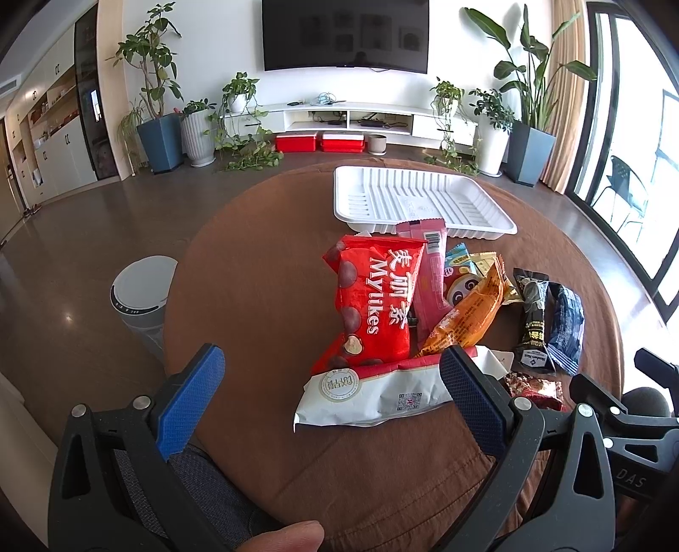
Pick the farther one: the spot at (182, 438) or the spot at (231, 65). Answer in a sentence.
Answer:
The spot at (231, 65) sits farther back.
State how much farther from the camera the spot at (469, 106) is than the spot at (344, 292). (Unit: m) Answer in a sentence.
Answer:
The gap is 1.43 metres.
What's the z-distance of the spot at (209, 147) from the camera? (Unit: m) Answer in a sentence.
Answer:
It's about 1.84 metres away.
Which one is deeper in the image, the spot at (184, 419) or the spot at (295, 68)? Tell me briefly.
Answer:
Looks like the spot at (295, 68).
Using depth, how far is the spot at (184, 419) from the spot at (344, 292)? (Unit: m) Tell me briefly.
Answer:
Just about 0.13 metres.
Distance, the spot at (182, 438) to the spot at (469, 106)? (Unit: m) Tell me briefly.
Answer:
Just about 2.39 metres.
